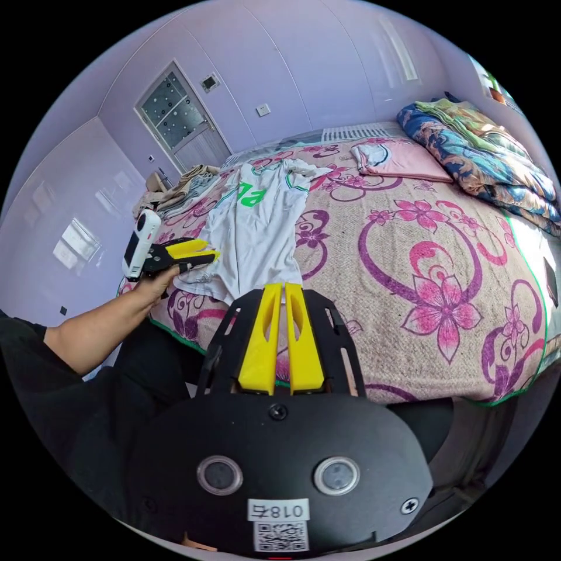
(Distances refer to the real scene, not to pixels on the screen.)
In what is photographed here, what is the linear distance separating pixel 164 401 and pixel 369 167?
875 mm

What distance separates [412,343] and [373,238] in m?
0.203

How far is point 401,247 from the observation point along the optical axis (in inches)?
9.79

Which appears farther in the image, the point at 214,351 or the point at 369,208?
the point at 369,208

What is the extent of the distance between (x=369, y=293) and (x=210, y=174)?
1100mm

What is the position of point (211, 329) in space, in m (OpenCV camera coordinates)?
(-0.147, 0.091, 0.322)

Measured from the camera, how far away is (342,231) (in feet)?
1.064

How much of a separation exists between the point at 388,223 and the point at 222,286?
382 millimetres

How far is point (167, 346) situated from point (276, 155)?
3.584ft

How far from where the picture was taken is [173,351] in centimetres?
41.7

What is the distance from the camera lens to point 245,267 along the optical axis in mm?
347

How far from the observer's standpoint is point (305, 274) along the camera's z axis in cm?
29.1

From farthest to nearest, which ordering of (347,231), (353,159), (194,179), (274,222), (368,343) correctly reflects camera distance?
(194,179), (353,159), (274,222), (347,231), (368,343)

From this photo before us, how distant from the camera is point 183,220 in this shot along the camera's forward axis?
744 millimetres

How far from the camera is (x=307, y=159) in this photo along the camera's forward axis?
0.626 meters

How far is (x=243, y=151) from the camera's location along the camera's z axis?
1.300 meters

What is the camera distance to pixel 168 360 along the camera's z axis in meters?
0.387

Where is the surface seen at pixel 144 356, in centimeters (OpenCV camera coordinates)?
(-39.3, 20.3, 34.9)

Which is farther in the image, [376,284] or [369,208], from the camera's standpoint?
[369,208]

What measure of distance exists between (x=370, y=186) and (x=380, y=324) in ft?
1.326

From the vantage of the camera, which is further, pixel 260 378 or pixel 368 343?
pixel 368 343

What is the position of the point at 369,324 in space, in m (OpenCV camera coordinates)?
(0.125, 0.054, 0.213)

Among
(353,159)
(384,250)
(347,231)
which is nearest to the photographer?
(384,250)
